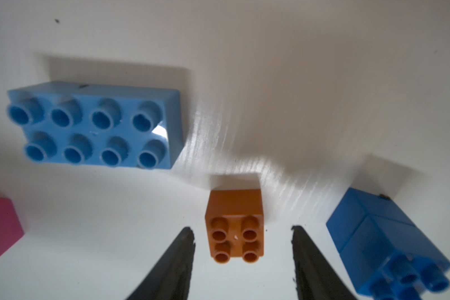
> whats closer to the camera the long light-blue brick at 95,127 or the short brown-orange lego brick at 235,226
long light-blue brick
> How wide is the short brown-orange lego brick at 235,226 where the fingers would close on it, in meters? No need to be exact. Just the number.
0.03
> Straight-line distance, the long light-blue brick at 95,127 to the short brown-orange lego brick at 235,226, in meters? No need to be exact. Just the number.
0.08
